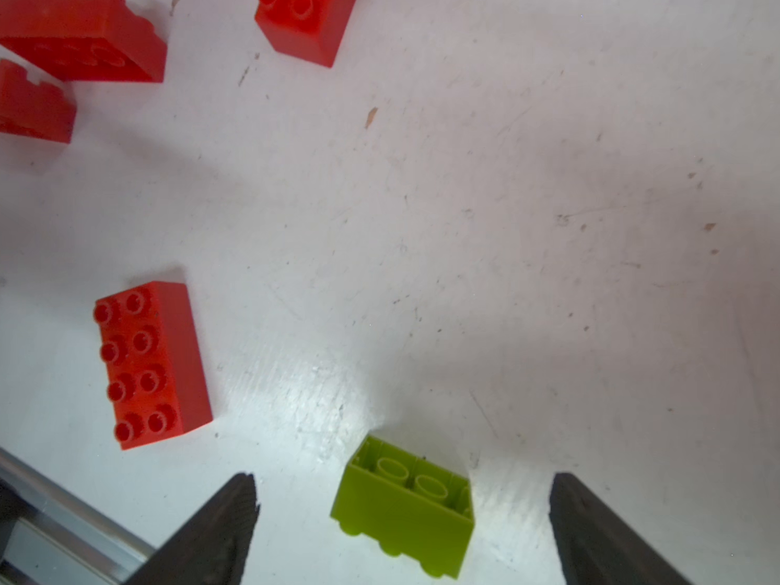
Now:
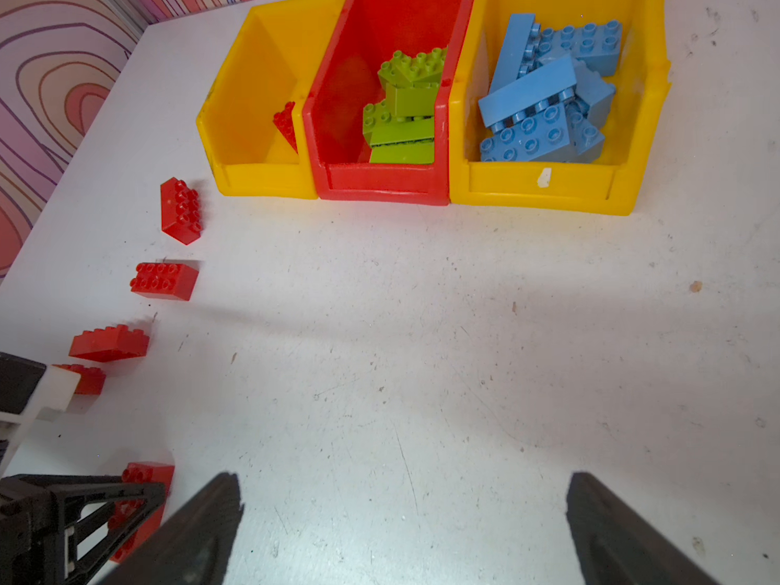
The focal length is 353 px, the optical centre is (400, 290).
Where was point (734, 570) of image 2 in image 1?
out of view
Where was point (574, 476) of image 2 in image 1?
on the gripper
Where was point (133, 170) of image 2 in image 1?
out of view
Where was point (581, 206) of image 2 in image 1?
out of view
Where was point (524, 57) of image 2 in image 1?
out of view
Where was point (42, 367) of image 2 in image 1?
moved
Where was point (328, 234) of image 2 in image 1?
out of view
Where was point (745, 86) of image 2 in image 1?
out of view
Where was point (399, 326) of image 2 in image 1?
[764, 111]
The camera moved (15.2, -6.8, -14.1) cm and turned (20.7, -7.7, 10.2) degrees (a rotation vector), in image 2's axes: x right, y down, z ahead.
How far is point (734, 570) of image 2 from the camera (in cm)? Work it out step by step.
Same point in image 1: out of view, so can't triangulate
Depth ≈ 17.5 cm
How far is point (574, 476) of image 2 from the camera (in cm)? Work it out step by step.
Same point in image 1: it moves with the camera, so can't triangulate
Depth ≈ 9.5 cm
